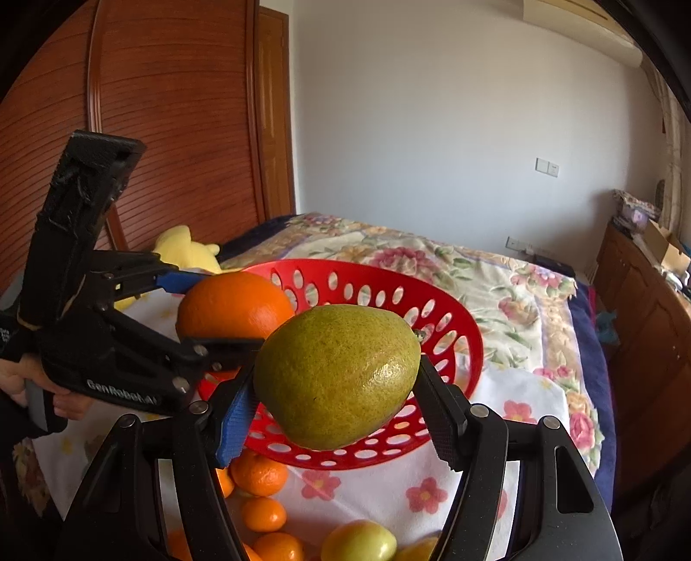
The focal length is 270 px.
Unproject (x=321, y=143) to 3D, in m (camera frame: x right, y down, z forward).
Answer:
(-0.133, -1.114, 1.865)

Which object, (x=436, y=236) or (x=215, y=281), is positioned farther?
(x=436, y=236)

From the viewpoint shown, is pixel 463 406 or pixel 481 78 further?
pixel 481 78

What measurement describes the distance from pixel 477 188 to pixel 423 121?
0.57 m

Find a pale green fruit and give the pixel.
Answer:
(359,542)

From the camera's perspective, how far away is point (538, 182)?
1254mm

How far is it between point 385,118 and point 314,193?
888 mm

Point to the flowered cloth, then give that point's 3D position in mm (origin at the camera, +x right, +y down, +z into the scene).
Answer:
[415,483], at (66, 172, 176)

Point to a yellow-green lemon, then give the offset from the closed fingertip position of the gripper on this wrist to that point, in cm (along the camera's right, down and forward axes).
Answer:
(337, 371), offset (-0.2, -0.9, -4.8)

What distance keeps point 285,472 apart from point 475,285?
89.8cm

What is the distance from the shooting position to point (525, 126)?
110.8 centimetres

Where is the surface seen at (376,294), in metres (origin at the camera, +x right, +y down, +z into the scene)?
(0.043, 0.010, 0.304)

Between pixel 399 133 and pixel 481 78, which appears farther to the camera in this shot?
pixel 399 133

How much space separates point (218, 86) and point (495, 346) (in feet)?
4.27

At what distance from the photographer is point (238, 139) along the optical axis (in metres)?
0.93

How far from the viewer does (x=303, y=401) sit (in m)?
0.08

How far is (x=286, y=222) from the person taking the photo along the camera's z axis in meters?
1.26

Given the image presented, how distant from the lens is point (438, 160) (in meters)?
1.54

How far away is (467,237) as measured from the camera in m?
1.73

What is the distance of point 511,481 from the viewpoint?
0.16m
